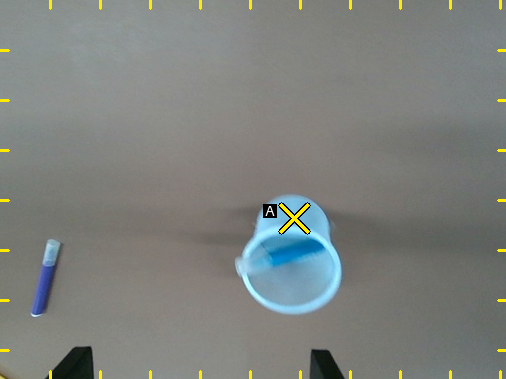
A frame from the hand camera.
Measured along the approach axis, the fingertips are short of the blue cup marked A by 19.3 cm.
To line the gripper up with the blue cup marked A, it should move 7.4 cm to the right and 4.3 cm up.
